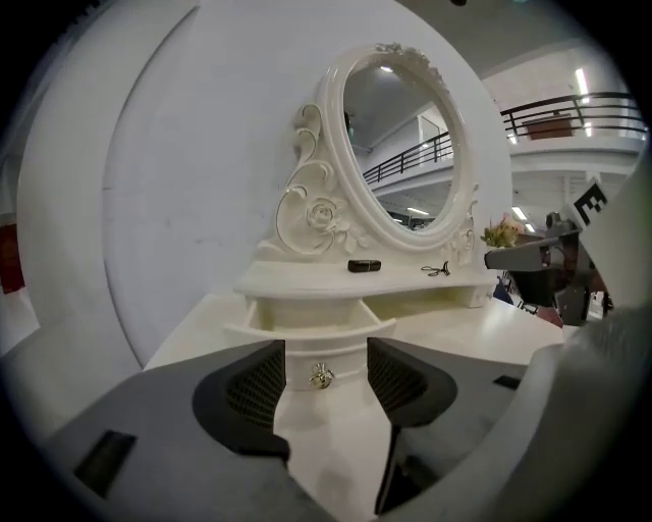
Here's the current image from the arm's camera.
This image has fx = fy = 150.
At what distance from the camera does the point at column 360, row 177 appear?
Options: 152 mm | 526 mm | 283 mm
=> 283 mm
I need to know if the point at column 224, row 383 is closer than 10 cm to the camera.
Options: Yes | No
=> Yes
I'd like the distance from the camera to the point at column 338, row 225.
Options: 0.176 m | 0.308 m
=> 0.308 m
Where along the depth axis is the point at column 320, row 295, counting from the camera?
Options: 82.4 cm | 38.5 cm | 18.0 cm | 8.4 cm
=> 18.0 cm
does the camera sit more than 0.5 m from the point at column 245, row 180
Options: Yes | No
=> No
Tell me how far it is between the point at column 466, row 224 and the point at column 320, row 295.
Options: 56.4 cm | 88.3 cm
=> 56.4 cm
